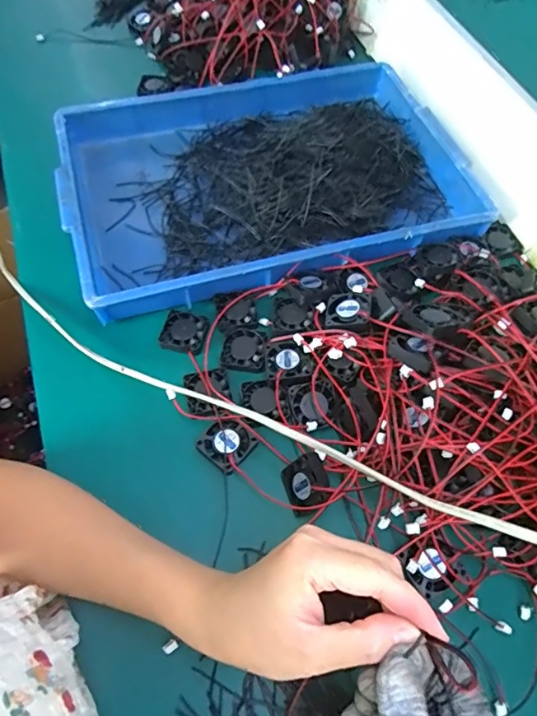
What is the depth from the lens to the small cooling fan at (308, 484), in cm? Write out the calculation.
Edge pixels: (296, 459), (315, 513)
Real size parallel to the image plane: about 4.4 cm
Apparent size = sqrt((315 - 296)^2 + (513 - 459)^2) = 57 px
Focal length: about 490 px
Depth = focal length * real size / apparent size = 490 * 4.4 / 57 = 37.8 cm
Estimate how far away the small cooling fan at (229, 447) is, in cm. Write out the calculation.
Edge pixels: (242, 426), (210, 462)
Real size parallel to the image plane: about 4.0 cm
Apparent size = sqrt((242 - 210)^2 + (462 - 426)^2) = 48 px
Depth = focal length * real size / apparent size = 490 * 4.0 / 48 = 40.8 cm
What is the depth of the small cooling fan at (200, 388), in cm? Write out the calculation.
Edge pixels: (183, 385), (229, 385)
Real size parallel to the image plane: about 4.0 cm
Apparent size = 229 - 183 = 46 px
Depth = focal length * real size / apparent size = 490 * 4.0 / 46 = 42.6 cm
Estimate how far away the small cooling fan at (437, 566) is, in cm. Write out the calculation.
Edge pixels: (428, 536), (458, 597)
Real size parallel to the image plane: about 4.9 cm
Apparent size = sqrt((458 - 428)^2 + (597 - 536)^2) = 68 px
Depth = focal length * real size / apparent size = 490 * 4.9 / 68 = 35.3 cm
